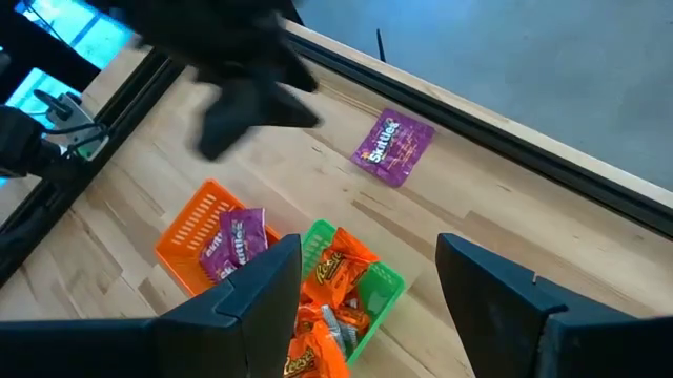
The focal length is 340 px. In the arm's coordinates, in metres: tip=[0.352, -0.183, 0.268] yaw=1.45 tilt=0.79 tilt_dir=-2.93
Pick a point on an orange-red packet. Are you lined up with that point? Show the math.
Orange-red packet: pixel (347, 257)
Going straight down, the gripper lands at: (440, 302)
Gap right in the picture ≈ -0.079 m
Gap up in the picture ≈ 0.040 m
Picture right, in the arm's axes = (cos(yaw), sin(yaw)) = (cos(1.45), sin(1.45)) = (0.121, 0.993)
Picture up, in the arm's axes = (-sin(yaw), cos(yaw)) = (-0.993, 0.121)
Move = gap right × picture right + gap up × picture up = -0.079 × (0.121, 0.993) + 0.040 × (-0.993, 0.121) = (-0.049, -0.074) m
New position = tip + move = (0.352, -0.183) + (-0.049, -0.074) = (0.303, -0.257) m
Distance to move = √((-0.049)² + (-0.074)²) = 0.089 m
Lined up (within 0.02 m)? 0.089 ≥ 0.02, so no
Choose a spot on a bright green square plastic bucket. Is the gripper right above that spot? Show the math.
Bright green square plastic bucket: pixel (382, 284)
Going straight down, the gripper lands at: (440, 302)
Gap right in the picture ≈ -0.055 m
Gap up in the picture ≈ 0.019 m
Picture right, in the arm's axes = (cos(yaw), sin(yaw)) = (cos(1.45), sin(1.45)) = (0.121, 0.993)
Picture up, in the arm's axes = (-sin(yaw), cos(yaw)) = (-0.993, 0.121)
Move = gap right × picture right + gap up × picture up = -0.055 × (0.121, 0.993) + 0.019 × (-0.993, 0.121) = (-0.026, -0.052) m
New position = tip + move = (0.352, -0.183) + (-0.026, -0.052) = (0.326, -0.235) m
Distance to move = √((-0.026)² + (-0.052)²) = 0.058 m
Lined up (within 0.02 m)? 0.058 ≥ 0.02, so no
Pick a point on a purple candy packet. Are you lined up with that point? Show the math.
Purple candy packet: pixel (393, 146)
Going straight down, the gripper lands at: (440, 302)
Gap right in the picture ≈ -0.036 m
Gap up in the picture ≈ 0.181 m
Picture right, in the arm's axes = (cos(yaw), sin(yaw)) = (cos(1.45), sin(1.45)) = (0.121, 0.993)
Picture up, in the arm's axes = (-sin(yaw), cos(yaw)) = (-0.993, 0.121)
Move = gap right × picture right + gap up × picture up = -0.036 × (0.121, 0.993) + 0.181 × (-0.993, 0.121) = (-0.184, -0.014) m
New position = tip + move = (0.352, -0.183) + (-0.184, -0.014) = (0.168, -0.197) m
Distance to move = √((-0.184)² + (-0.014)²) = 0.185 m
Lined up (within 0.02 m)? 0.185 ≥ 0.02, so no
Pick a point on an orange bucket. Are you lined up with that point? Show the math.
Orange bucket: pixel (192, 230)
Going straight down, the gripper lands at: (440, 302)
Gap right in the picture ≈ -0.295 m
Gap up in the picture ≈ 0.091 m
Picture right, in the arm's axes = (cos(yaw), sin(yaw)) = (cos(1.45), sin(1.45)) = (0.121, 0.993)
Picture up, in the arm's axes = (-sin(yaw), cos(yaw)) = (-0.993, 0.121)
Move = gap right × picture right + gap up × picture up = -0.295 × (0.121, 0.993) + 0.091 × (-0.993, 0.121) = (-0.126, -0.282) m
New position = tip + move = (0.352, -0.183) + (-0.126, -0.282) = (0.226, -0.465) m
Distance to move = √((-0.126)² + (-0.282)²) = 0.309 m
Lined up (within 0.02 m)? 0.309 ≥ 0.02, so no
